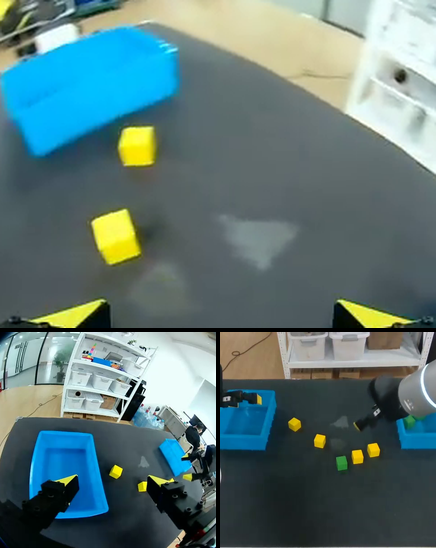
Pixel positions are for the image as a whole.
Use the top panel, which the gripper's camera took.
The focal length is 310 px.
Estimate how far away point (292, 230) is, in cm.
28.5
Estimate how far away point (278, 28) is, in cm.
254.2
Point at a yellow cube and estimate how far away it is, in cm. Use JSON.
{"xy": [135, 145], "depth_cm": 31.1}
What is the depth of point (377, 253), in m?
0.272
